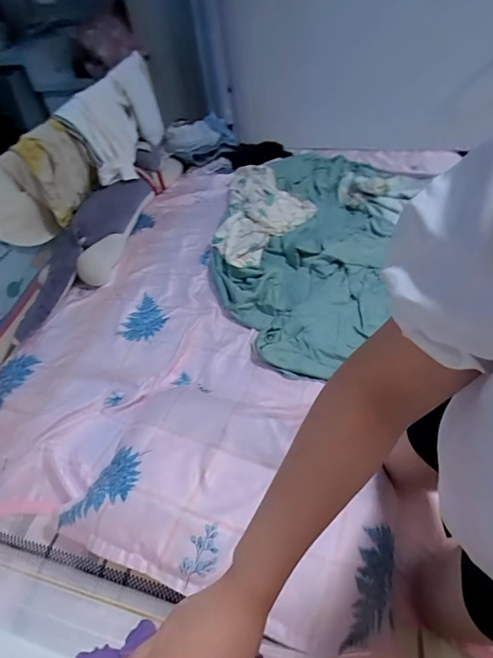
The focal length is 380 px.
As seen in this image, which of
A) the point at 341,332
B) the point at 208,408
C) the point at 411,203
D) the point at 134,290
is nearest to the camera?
the point at 411,203

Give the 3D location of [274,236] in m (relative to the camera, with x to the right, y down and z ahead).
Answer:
(0.121, -0.397, 1.627)

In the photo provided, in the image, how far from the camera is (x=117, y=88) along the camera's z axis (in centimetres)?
205.9

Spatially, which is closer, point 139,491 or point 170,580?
point 170,580

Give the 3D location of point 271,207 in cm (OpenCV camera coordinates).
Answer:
(12.0, -56.9, 178.4)

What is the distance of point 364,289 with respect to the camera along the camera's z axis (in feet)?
4.498

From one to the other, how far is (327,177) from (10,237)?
1.461 m

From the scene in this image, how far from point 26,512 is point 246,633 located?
829 millimetres

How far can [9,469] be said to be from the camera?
3.179ft

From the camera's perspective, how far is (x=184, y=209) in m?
1.944

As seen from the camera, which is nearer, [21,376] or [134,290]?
[21,376]

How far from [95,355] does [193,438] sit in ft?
1.684

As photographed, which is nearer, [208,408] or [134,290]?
[208,408]

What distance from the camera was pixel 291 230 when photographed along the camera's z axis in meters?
1.677

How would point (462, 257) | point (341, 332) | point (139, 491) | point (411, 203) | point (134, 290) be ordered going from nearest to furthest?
point (462, 257) → point (411, 203) → point (139, 491) → point (341, 332) → point (134, 290)

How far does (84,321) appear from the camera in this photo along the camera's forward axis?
1380 millimetres

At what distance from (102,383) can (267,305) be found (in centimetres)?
59.5

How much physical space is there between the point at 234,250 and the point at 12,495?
107.2 cm

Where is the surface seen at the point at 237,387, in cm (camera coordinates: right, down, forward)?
(-2.7, 17.4, 112.6)

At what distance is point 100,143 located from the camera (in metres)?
1.778

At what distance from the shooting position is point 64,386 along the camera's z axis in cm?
116.6

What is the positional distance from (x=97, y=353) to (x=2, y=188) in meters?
0.642

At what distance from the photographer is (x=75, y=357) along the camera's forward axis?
4.125 ft
